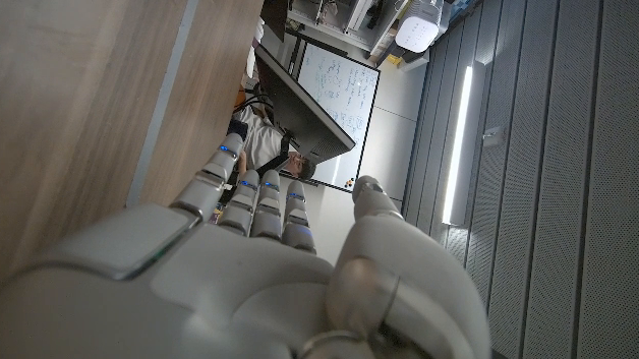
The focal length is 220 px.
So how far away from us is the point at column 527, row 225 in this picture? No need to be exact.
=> 131cm
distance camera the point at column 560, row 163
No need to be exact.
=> 124cm
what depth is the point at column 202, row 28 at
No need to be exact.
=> 27cm
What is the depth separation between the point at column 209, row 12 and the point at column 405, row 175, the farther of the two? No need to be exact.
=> 227cm
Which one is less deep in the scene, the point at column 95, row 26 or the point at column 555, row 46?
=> the point at column 95, row 26
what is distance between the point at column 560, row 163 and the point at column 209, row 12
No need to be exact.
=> 171cm
